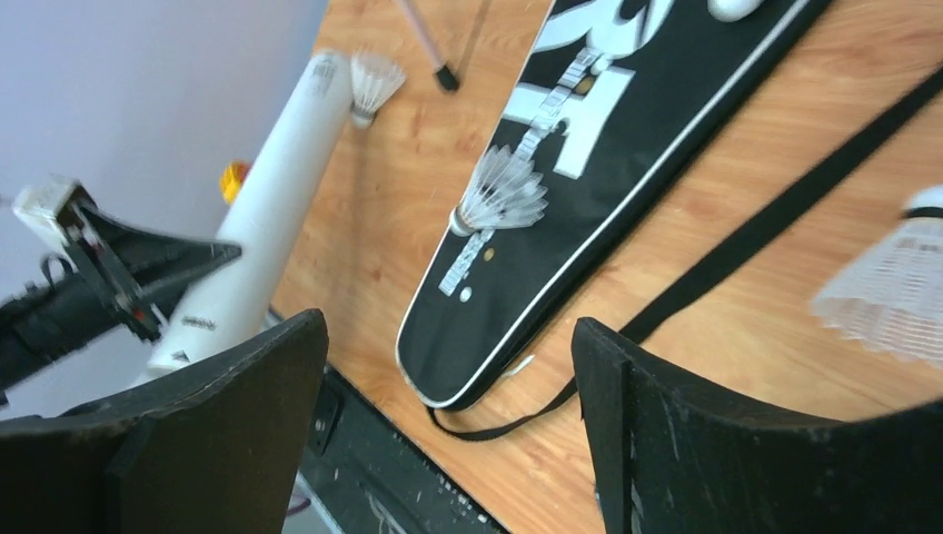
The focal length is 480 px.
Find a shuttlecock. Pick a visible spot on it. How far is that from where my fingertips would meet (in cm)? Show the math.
Where the fingertips would meet: at (447, 322), depth ≈ 14.9 cm
Shuttlecock: at (502, 203), depth ≈ 35.8 cm
Ahead = object depth - fingertip depth = 35.8 - 14.9 = 20.9 cm
Right of the fingertips ≈ 3.2 cm
Down from the fingertips ≈ -6.4 cm
Straight-line distance = sqrt(ahead^2 + right^2 + down^2) = sqrt(20.9^2 + 3.2^2 + (-6.4)^2) = 22.1 cm
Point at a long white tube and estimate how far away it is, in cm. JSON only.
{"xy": [217, 316], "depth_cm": 38.1}
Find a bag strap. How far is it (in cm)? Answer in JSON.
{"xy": [810, 188], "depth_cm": 26.2}
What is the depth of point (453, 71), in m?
0.491
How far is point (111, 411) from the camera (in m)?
0.072
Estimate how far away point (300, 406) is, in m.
0.124
